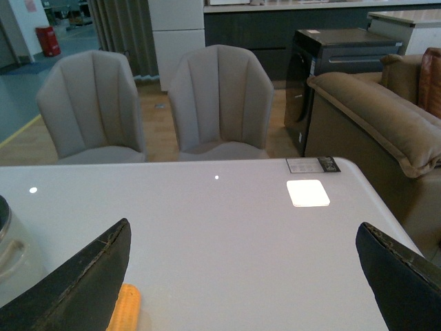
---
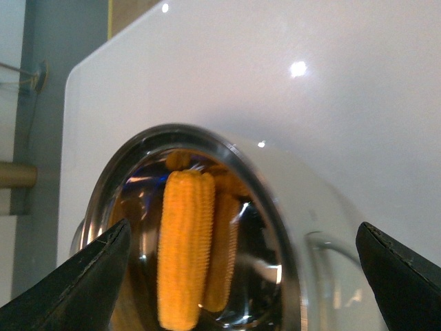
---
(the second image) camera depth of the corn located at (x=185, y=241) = 264 mm
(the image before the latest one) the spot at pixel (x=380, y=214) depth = 619 mm
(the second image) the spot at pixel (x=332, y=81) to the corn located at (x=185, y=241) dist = 223 mm
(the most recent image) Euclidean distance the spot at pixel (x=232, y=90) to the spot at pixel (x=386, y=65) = 177 mm
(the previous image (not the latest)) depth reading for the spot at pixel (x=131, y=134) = 1271 mm
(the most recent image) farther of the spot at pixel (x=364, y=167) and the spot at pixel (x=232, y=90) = the spot at pixel (x=232, y=90)
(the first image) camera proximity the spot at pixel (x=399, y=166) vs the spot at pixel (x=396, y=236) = the spot at pixel (x=396, y=236)
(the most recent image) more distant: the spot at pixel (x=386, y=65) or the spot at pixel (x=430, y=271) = the spot at pixel (x=386, y=65)
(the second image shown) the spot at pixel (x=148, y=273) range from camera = 324 mm
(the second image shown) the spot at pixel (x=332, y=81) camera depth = 286 mm
